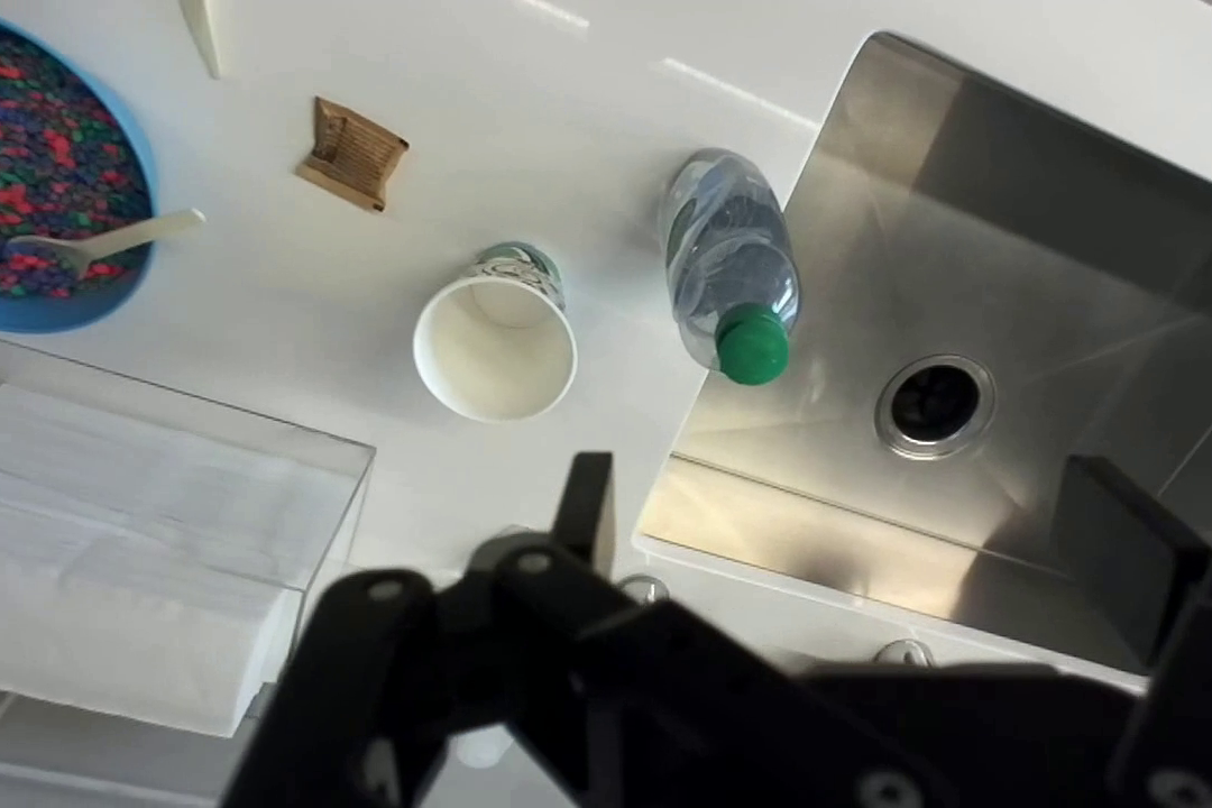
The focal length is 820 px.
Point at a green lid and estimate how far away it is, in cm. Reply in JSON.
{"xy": [754, 351], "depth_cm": 33.9}
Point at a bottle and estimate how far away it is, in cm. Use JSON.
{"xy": [734, 290], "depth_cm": 36.1}
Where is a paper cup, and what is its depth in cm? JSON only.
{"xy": [495, 349], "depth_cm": 52.8}
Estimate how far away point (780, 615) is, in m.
0.713
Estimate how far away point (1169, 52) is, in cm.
50.7
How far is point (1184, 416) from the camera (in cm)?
86.3
